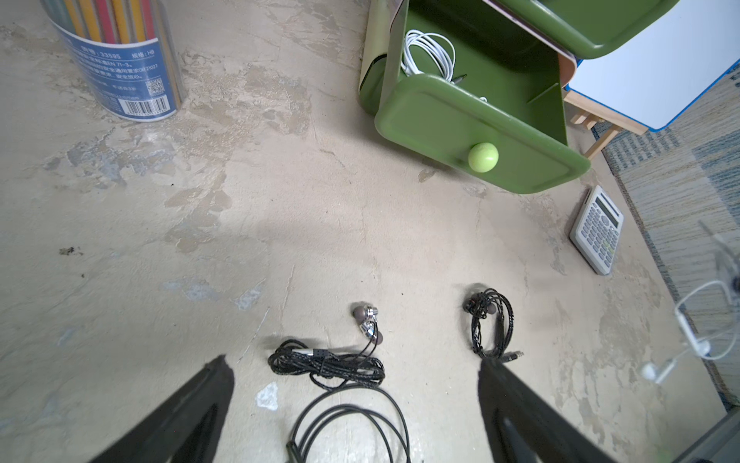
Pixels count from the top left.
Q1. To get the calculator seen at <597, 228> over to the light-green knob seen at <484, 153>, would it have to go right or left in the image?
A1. left

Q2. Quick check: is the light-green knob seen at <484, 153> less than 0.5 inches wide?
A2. No.

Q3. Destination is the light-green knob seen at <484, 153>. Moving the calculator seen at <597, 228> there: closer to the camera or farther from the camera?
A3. closer

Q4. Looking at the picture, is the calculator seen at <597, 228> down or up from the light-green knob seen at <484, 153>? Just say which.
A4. down

